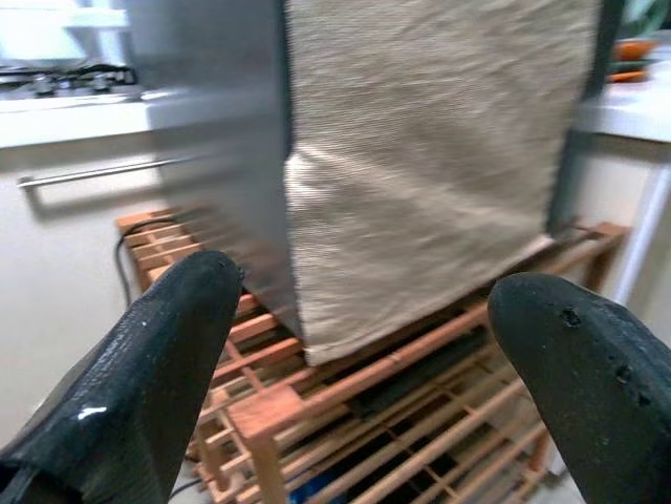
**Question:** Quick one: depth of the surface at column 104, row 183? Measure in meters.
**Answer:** 0.626m.

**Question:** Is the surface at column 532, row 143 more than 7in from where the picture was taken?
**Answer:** Yes.

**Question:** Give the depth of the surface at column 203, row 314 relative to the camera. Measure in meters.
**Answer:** 0.081m.

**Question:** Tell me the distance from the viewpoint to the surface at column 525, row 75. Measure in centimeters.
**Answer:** 33.1cm.

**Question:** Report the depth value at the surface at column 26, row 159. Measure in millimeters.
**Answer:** 564mm.

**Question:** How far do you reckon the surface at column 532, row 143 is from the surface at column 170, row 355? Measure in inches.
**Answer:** 15.0in.

